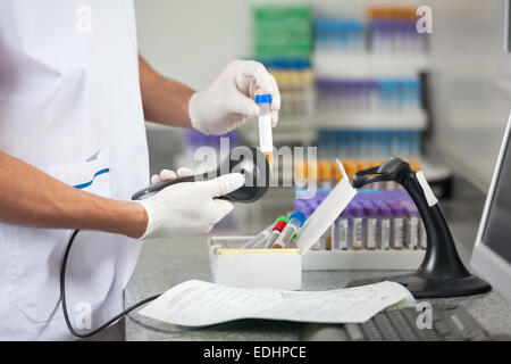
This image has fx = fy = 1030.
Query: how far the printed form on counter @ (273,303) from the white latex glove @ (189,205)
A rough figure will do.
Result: Taking depth into account, the printed form on counter @ (273,303) and the white latex glove @ (189,205) are 15 cm apart.
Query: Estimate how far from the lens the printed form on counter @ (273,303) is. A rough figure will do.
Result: In this image, the depth of the printed form on counter @ (273,303) is roughly 107 cm.
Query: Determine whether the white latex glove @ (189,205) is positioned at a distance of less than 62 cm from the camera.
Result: No
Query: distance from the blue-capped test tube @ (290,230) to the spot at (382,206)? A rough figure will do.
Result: Measured point to point, the blue-capped test tube @ (290,230) and the spot at (382,206) are 12 cm apart.
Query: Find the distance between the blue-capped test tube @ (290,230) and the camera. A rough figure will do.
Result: The blue-capped test tube @ (290,230) is at a depth of 121 cm.
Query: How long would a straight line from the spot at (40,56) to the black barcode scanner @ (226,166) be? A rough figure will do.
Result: distance from the spot at (40,56) to the black barcode scanner @ (226,166) is roughly 24 cm
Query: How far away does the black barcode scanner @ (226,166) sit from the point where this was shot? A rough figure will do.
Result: From the lens, the black barcode scanner @ (226,166) is about 117 cm away.
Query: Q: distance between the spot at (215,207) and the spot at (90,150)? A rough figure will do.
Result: The direct distance between the spot at (215,207) and the spot at (90,150) works out to 17 cm.
